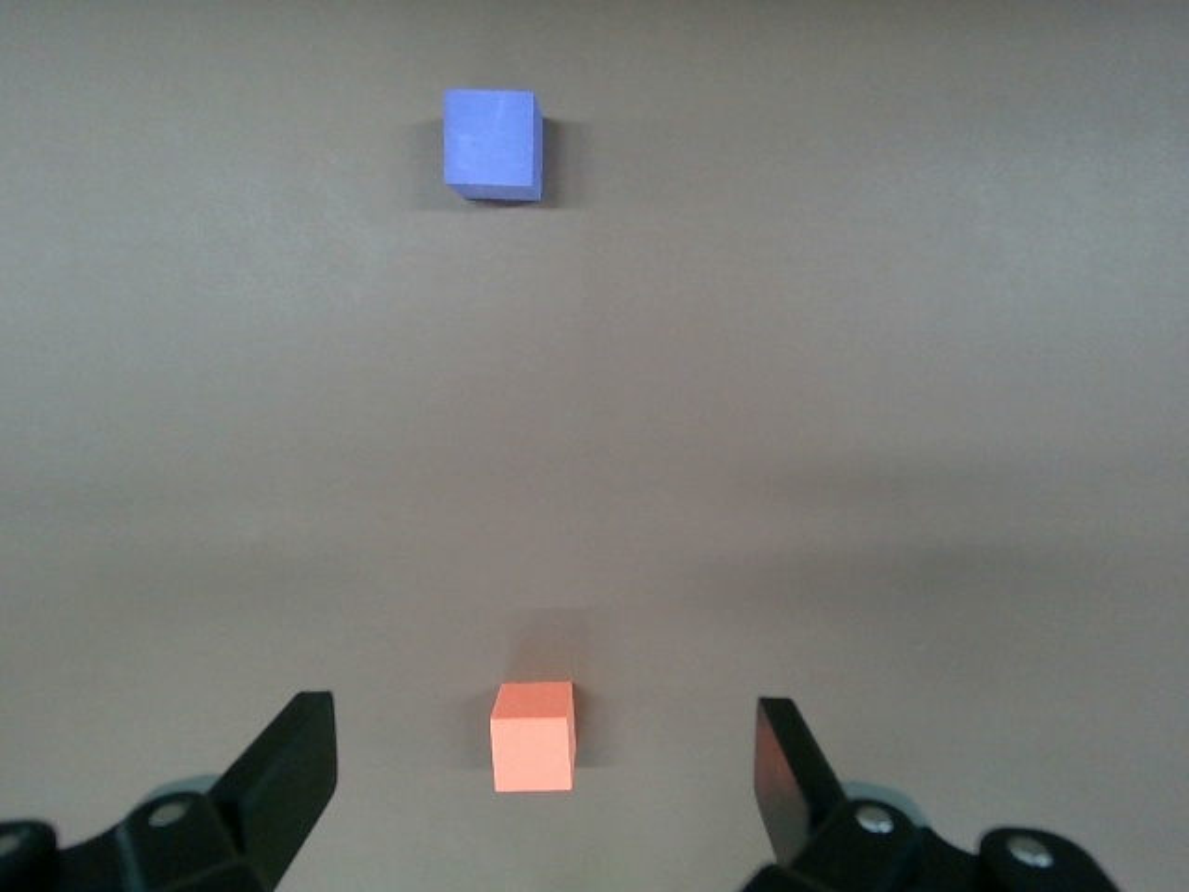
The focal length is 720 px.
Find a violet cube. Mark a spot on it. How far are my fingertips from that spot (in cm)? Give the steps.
Where the fingertips would meet: at (551, 710), depth ≈ 16.4 cm
Violet cube: at (493, 144), depth ≈ 47.7 cm
Ahead = object depth - fingertip depth = 47.7 - 16.4 = 31.3 cm
Right of the fingertips ≈ -6.0 cm
Down from the fingertips ≈ -26.3 cm
Total distance = √(ahead² + right² + down²) = √(31.3² + (-6.0)² + (-26.3)²) = 41.3 cm
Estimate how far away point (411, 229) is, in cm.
54.5
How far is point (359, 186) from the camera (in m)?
0.54
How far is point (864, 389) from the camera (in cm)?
56.1
